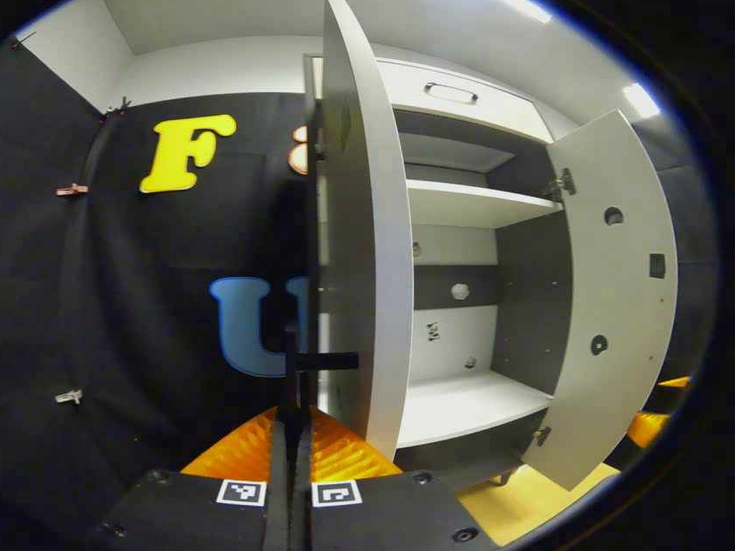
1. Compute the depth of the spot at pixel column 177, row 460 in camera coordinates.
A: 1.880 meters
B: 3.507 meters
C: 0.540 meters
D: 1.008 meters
C
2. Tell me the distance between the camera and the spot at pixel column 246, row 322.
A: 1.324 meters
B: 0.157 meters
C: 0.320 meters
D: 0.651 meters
D
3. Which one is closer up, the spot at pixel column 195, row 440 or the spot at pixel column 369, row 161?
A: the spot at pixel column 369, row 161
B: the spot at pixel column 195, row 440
A
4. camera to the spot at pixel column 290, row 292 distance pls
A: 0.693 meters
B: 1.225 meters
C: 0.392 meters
A
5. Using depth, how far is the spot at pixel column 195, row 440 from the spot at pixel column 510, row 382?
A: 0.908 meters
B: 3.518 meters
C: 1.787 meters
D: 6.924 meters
A
